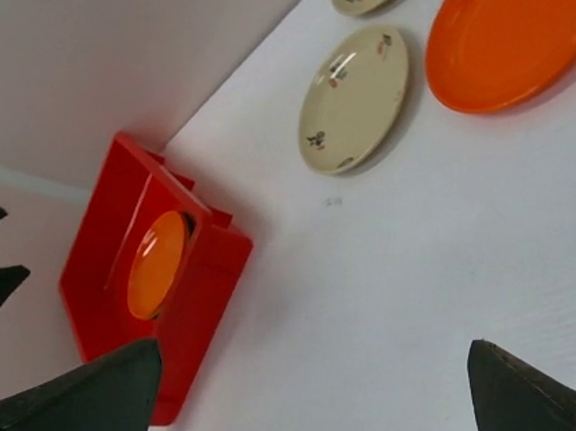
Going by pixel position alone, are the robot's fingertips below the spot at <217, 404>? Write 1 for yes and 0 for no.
0
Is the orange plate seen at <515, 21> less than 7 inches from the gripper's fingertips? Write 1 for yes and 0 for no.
0
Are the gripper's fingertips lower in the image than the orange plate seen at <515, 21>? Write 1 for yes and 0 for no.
1
